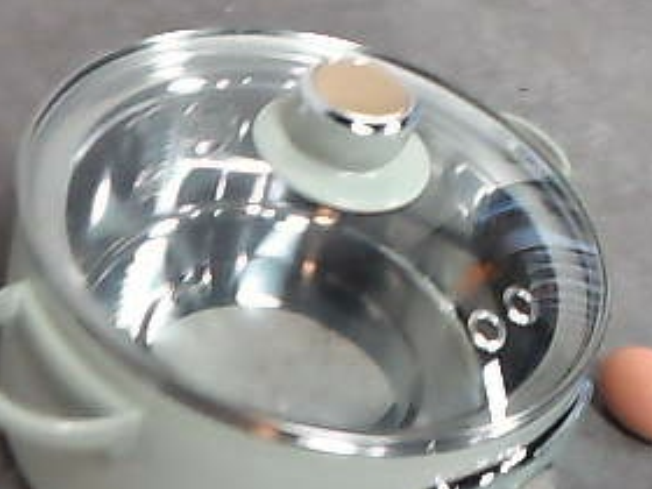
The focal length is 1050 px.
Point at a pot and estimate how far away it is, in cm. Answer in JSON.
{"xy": [261, 478], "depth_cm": 34.6}
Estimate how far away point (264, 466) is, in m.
0.343
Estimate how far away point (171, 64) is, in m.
0.460
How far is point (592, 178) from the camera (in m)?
0.735
